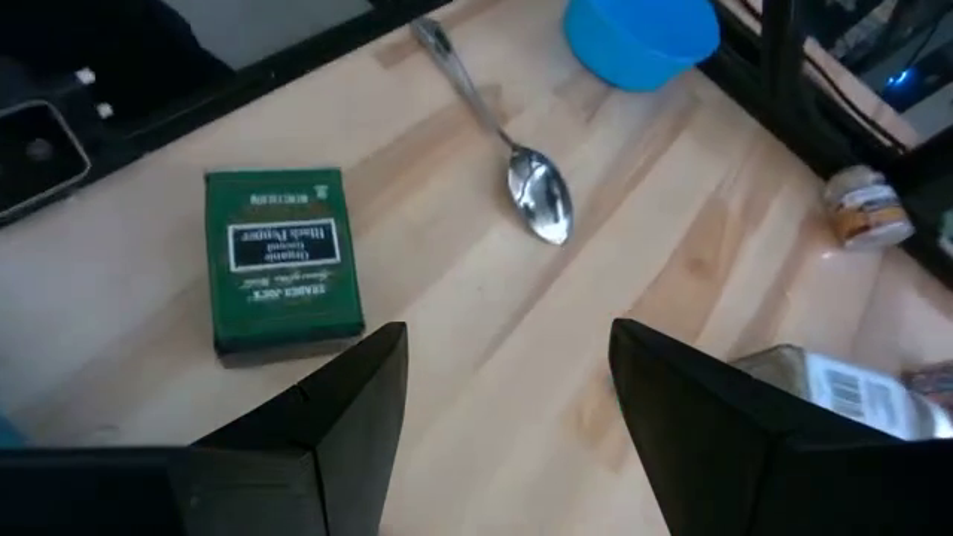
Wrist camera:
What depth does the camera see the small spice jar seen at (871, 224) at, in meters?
0.354 meters

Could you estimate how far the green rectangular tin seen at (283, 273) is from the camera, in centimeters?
19.9 centimeters

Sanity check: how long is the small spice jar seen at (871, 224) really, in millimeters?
64 millimeters

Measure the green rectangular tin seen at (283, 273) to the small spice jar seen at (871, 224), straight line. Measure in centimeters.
40.3 centimeters

